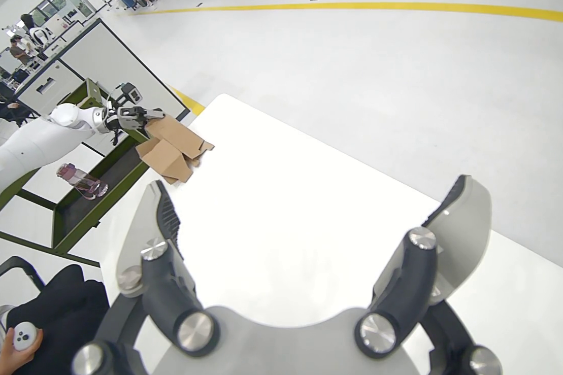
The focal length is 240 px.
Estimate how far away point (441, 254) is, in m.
0.075
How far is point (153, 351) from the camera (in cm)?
42.5
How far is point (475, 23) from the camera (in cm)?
138.1
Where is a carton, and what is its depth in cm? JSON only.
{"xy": [174, 146], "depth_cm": 65.3}
